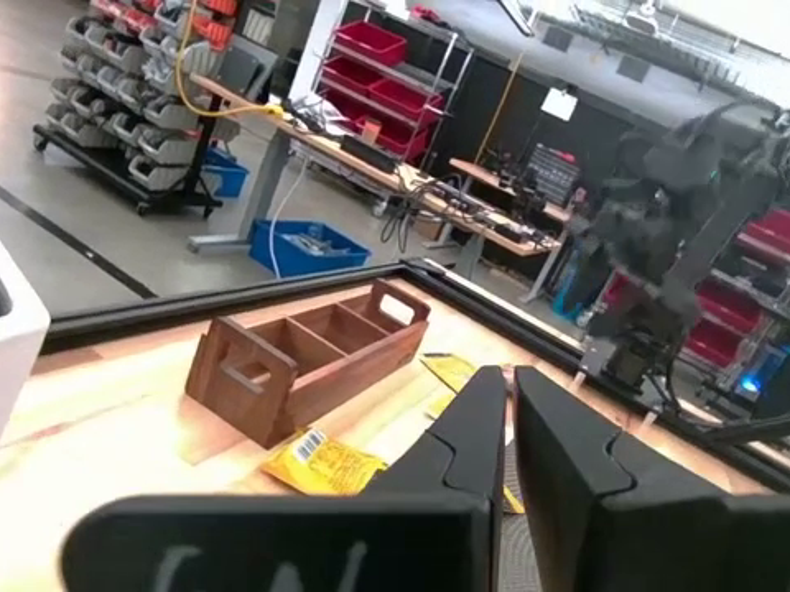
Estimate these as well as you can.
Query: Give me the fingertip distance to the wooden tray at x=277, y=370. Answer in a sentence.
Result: Measured from the fingertips, the wooden tray at x=277, y=370 is 27 centimetres away.
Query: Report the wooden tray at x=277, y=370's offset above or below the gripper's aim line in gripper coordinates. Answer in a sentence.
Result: The up/down offset of the wooden tray at x=277, y=370 from the tool axis, in gripper coordinates, is 11 centimetres down.
